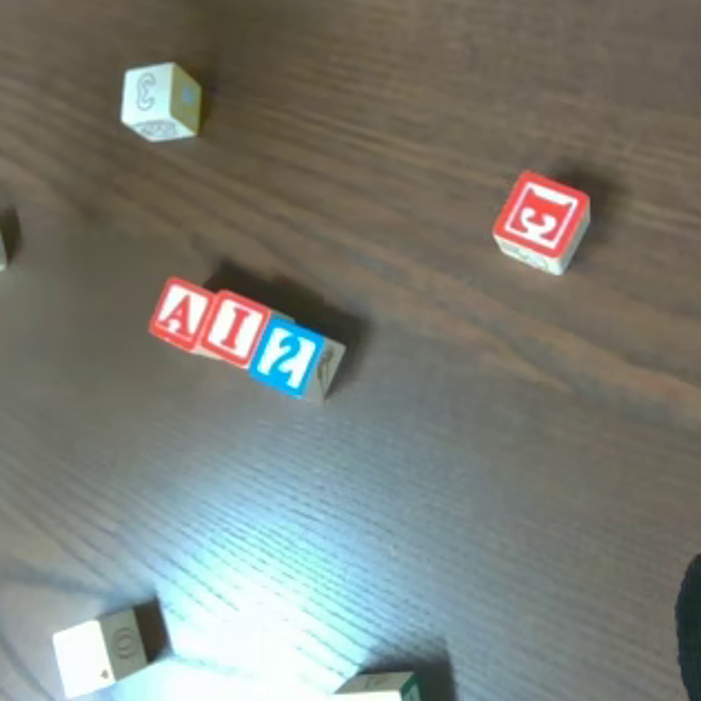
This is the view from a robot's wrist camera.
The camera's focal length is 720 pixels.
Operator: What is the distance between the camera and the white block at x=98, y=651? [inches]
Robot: About 13.7 inches
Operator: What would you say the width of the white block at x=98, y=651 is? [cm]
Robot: About 4.0 centimetres
